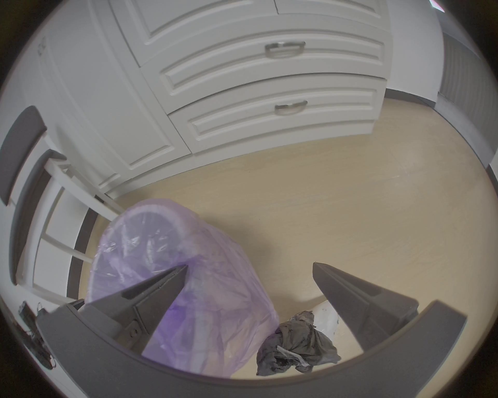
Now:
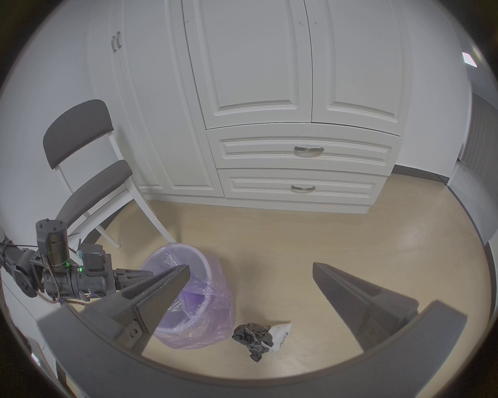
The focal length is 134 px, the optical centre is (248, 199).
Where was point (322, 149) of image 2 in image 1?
[303, 43]
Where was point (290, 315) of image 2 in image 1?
hidden
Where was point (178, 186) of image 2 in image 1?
[135, 164]
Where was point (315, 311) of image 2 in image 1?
[362, 264]
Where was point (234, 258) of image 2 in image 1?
[224, 226]
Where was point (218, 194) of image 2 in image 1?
[183, 153]
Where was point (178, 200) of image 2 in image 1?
[143, 183]
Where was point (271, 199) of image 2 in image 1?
[253, 134]
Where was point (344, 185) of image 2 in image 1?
[342, 93]
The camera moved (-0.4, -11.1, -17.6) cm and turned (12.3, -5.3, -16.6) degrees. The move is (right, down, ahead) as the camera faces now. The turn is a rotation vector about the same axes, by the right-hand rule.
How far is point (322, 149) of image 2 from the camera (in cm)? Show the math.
Match in image 1: (303, 43)
Lens distortion: too large to triangulate
Estimated depth ~ 43.6 cm
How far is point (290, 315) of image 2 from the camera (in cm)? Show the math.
Match in image 1: hidden, so can't triangulate
Estimated depth ~ 35.0 cm
